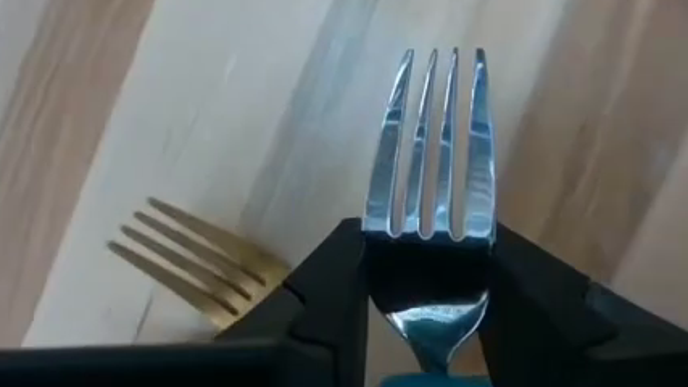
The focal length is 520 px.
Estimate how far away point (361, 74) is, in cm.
12.7
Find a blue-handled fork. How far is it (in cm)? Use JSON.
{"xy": [413, 199], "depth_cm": 9.2}
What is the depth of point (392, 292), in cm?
9.1
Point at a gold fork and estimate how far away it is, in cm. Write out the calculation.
Position in the image: (190, 266)
Opposite edges: (174, 291), (218, 229)
Span in the image = √((218 − 174)² + (291 − 229)²) = 76 px
Real span ≈ 2.0 cm
Depth = focal length × real span / span in the image = 520 × 2.0 / 76 = 13.7 cm
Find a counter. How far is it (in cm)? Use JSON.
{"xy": [659, 99], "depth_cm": 11.6}
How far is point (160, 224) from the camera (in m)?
0.136
